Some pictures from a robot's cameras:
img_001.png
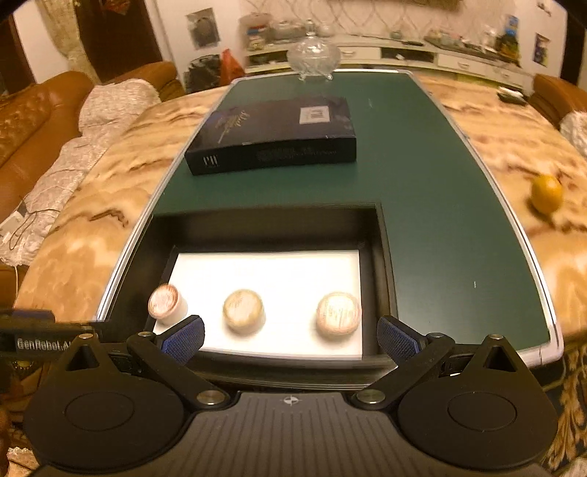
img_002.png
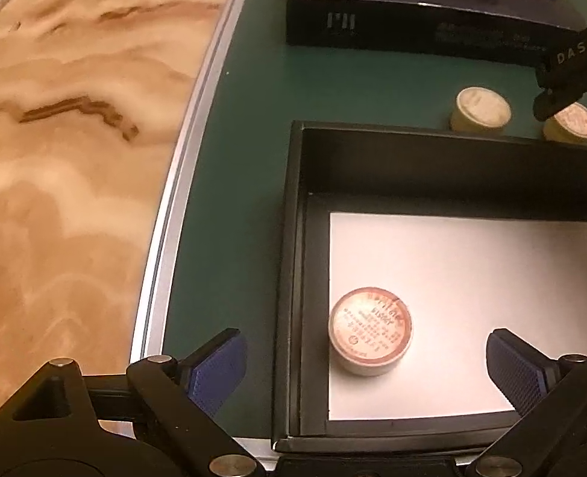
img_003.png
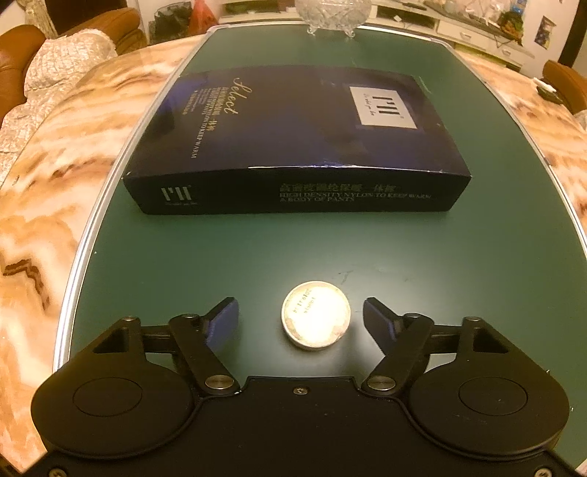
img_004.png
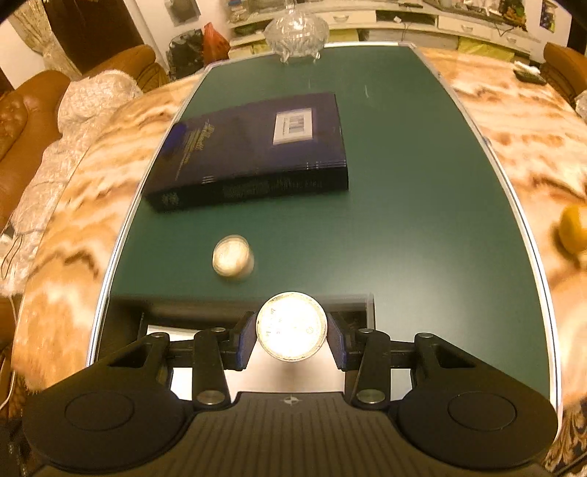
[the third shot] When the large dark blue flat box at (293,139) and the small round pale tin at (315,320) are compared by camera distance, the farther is the large dark blue flat box.
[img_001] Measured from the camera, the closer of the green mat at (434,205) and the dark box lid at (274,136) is the green mat.
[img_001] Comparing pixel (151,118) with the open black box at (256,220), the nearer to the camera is the open black box at (256,220).
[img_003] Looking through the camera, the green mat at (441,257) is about 20.0cm away.
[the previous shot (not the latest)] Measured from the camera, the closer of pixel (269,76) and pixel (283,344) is pixel (283,344).
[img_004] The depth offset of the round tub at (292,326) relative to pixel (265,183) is -17.8cm.
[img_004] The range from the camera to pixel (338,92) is 43.7cm.
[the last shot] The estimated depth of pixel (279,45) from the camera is 48.9cm.
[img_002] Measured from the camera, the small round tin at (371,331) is 20.7cm away.
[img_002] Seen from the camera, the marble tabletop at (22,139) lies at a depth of 33.3cm.
